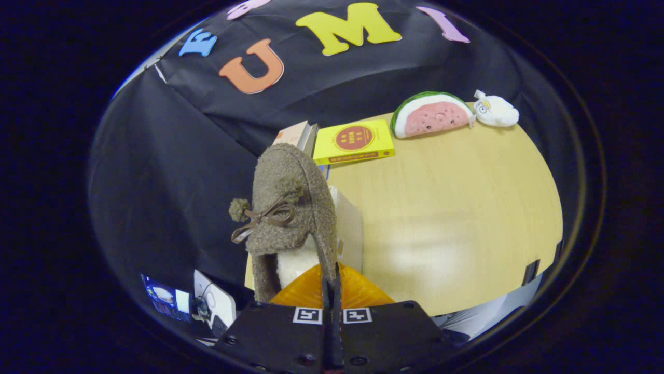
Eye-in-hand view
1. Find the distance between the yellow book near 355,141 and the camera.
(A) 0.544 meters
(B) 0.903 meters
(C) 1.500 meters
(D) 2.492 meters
A
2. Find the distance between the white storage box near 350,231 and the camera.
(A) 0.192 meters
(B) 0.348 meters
B
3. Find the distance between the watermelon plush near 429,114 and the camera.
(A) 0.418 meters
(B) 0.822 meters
A
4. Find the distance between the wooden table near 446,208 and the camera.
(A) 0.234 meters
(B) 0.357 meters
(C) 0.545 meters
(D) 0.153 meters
B
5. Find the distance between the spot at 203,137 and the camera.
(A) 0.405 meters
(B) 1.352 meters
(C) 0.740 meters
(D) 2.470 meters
C
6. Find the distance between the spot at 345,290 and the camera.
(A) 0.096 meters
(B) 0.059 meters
A
